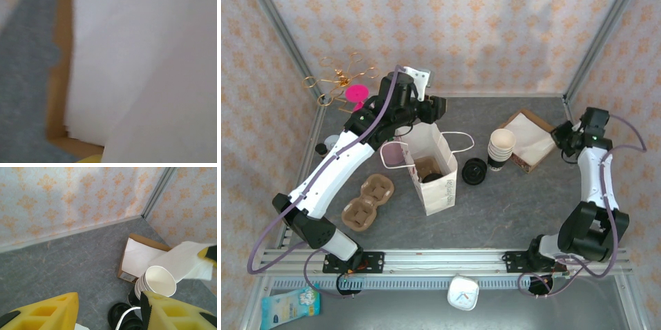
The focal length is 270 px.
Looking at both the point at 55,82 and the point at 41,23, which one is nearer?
the point at 55,82

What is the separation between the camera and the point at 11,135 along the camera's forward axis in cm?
48.0

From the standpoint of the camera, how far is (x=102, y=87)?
1.058 ft

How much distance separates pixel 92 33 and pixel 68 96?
0.086m

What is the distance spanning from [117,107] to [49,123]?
0.288 ft

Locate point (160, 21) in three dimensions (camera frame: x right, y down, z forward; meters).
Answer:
(0.053, -0.061, 0.273)

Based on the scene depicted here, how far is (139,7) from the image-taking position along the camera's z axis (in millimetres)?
288

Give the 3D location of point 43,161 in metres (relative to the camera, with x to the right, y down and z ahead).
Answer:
(-0.100, 0.125, 0.425)

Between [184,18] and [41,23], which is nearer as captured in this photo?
[184,18]

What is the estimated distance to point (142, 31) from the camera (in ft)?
0.944

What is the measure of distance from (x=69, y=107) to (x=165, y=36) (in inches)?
6.10

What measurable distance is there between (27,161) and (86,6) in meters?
0.274

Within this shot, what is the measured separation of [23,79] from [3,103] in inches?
2.95

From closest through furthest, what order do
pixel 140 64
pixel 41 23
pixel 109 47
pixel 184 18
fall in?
pixel 184 18 → pixel 140 64 → pixel 109 47 → pixel 41 23

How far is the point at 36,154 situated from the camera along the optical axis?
437 mm

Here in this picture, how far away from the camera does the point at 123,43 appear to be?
0.303 metres

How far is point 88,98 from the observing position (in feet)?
1.104

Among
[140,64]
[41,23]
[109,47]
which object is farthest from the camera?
[41,23]

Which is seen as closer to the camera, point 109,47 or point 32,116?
point 109,47

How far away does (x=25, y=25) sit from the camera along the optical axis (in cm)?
45.9

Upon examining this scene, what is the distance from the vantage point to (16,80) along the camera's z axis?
0.474 metres

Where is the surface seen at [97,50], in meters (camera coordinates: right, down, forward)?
(-0.013, -0.038, 0.329)
